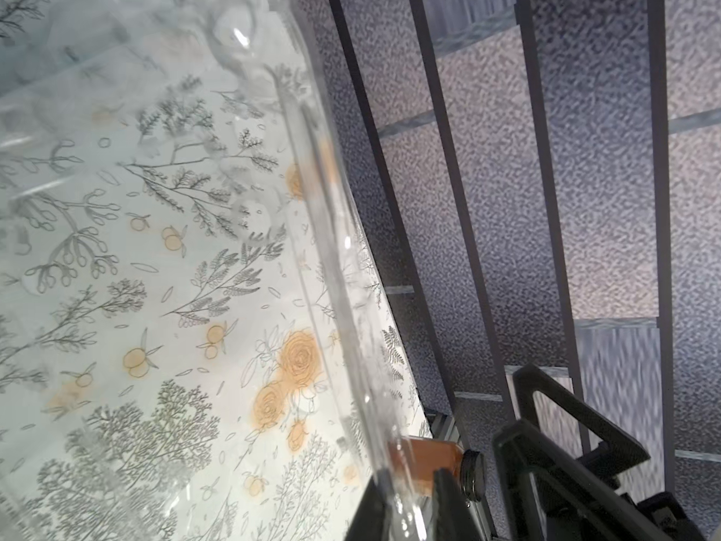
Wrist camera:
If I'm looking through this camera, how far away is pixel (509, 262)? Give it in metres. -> It's about 0.389 metres away.
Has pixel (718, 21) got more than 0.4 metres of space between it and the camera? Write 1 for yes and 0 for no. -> 0
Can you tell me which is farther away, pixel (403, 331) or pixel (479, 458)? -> Pixel (403, 331), by depth.
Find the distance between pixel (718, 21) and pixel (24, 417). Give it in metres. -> Approximately 0.468 metres.
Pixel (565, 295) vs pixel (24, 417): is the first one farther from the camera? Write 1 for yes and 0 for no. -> 1
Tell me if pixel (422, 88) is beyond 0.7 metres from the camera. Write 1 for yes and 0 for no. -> 0
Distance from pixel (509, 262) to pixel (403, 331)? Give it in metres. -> That's roughly 0.189 metres.
